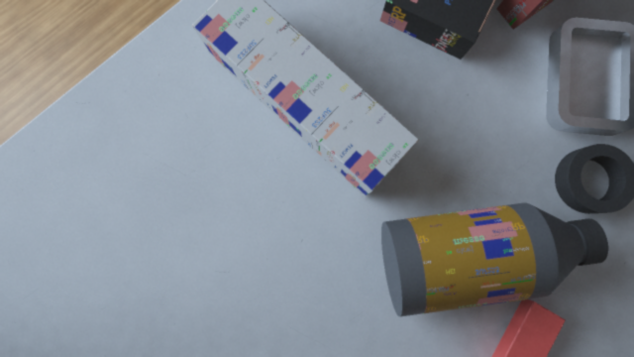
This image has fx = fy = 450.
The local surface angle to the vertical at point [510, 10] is 0 degrees.
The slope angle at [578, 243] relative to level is 34 degrees.
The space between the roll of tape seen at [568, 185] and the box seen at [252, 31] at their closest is 11.4 cm.
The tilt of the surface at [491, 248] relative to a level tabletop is 13 degrees.
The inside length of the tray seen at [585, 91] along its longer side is 6.7 cm.
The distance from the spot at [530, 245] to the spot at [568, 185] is 7.9 cm.
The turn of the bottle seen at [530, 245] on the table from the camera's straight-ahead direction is 82 degrees.
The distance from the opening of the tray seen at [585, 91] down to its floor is 1.0 cm.
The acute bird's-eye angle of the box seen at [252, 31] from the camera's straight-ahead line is 47 degrees.
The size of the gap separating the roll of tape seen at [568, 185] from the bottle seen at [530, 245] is 1.3 cm.
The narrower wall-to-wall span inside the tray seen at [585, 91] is 4.3 cm.
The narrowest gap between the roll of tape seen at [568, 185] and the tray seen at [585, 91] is 1.1 cm.
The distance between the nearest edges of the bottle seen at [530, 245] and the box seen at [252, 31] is 2.1 cm.
